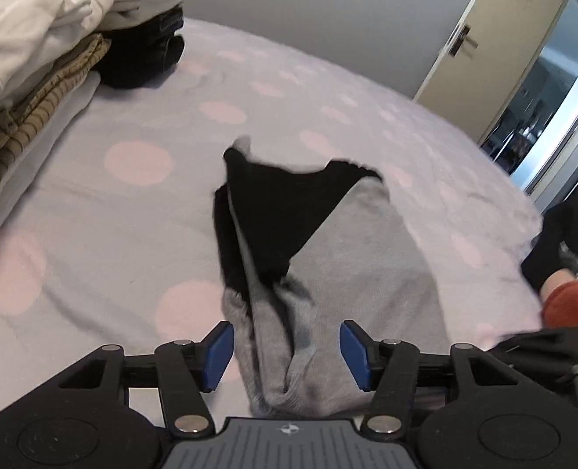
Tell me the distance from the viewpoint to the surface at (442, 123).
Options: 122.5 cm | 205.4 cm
122.5 cm
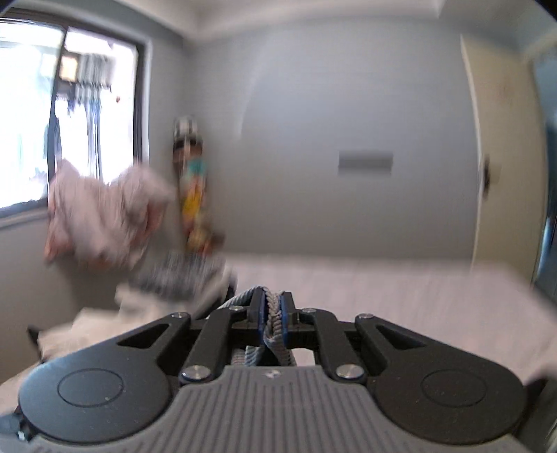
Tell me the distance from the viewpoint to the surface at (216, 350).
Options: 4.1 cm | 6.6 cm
6.6 cm
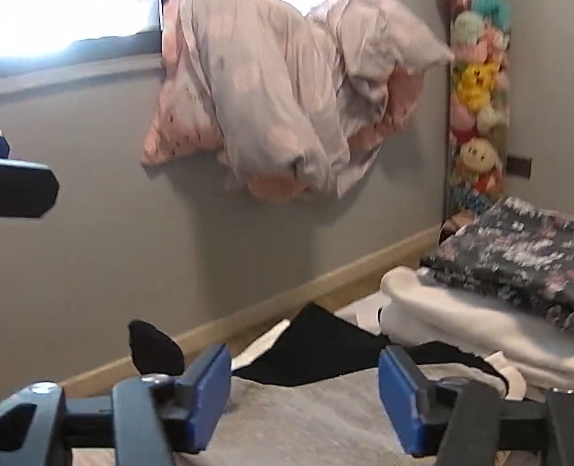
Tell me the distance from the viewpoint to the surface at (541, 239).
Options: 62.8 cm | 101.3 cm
62.8 cm
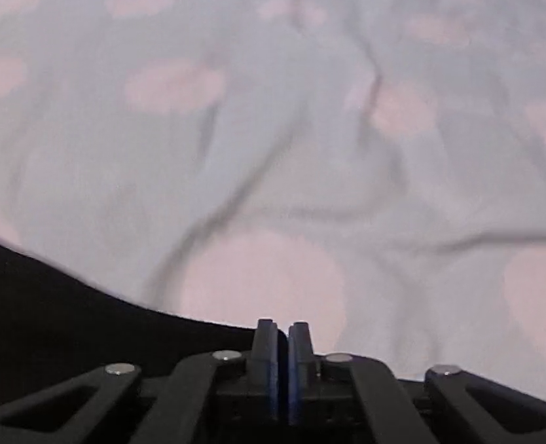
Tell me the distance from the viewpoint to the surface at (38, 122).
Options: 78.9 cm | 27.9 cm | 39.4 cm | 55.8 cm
27.9 cm
